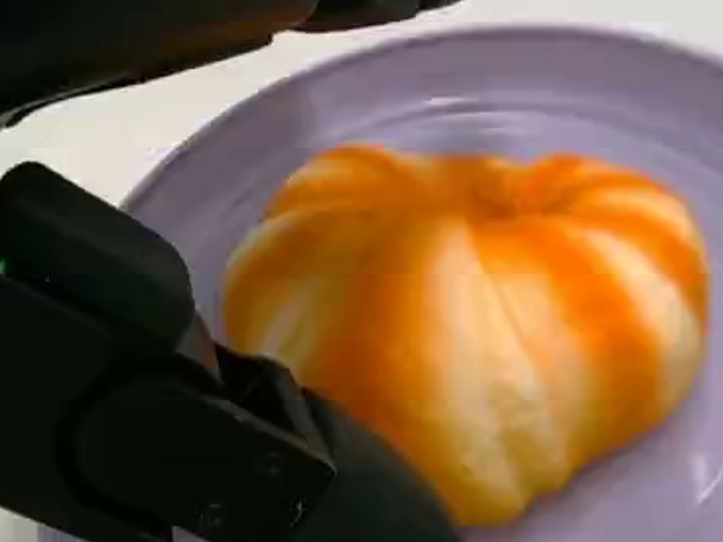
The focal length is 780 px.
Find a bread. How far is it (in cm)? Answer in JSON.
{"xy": [479, 318], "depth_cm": 13.7}
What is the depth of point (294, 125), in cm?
23.3
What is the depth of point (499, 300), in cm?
13.8
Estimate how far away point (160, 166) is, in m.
0.22
